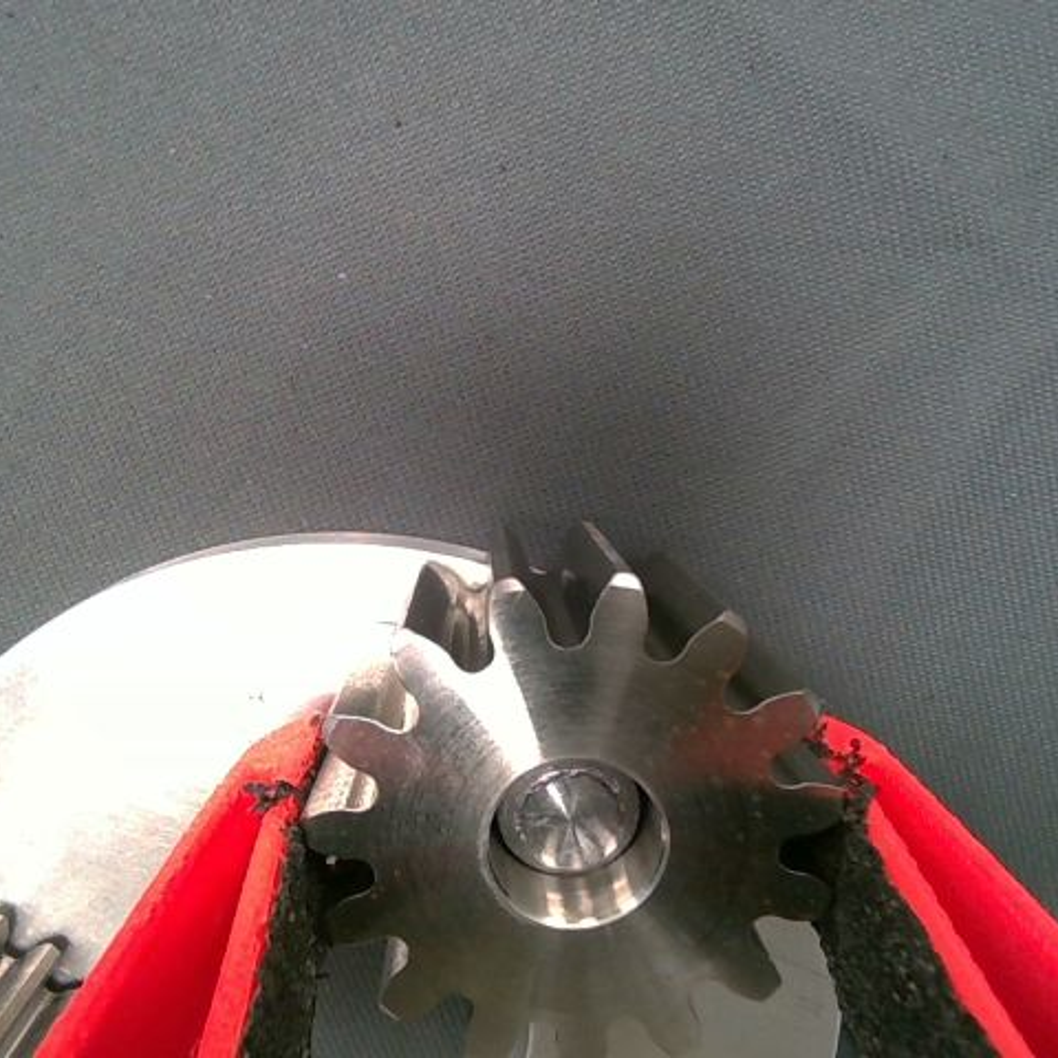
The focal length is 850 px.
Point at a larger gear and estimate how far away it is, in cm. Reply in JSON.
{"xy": [527, 699], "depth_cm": 7.4}
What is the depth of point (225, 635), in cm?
10.7
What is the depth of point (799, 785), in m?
0.076
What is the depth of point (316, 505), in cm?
11.1
